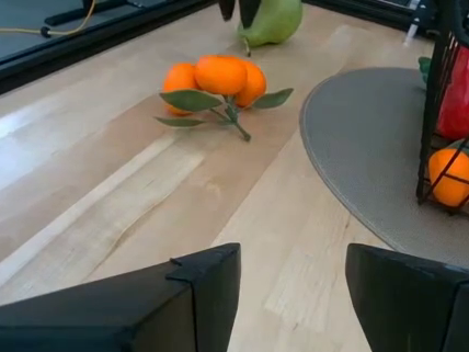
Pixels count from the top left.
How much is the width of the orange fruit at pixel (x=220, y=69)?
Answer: Approx. 0.042 m
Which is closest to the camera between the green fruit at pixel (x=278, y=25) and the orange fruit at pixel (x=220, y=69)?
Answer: The orange fruit
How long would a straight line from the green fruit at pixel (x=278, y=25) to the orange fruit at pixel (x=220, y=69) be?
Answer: Approx. 0.206 m
